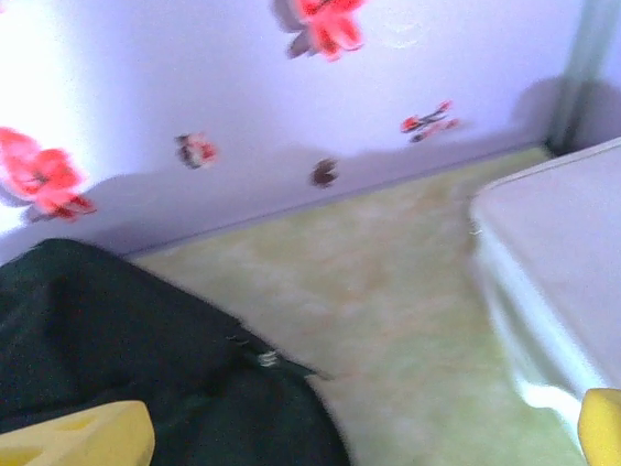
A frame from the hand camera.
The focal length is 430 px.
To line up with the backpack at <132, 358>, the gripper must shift left.
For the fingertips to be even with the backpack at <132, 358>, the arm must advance 18.7 cm.
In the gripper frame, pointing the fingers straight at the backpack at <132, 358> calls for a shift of 16.9 cm to the left and 13.7 cm down.
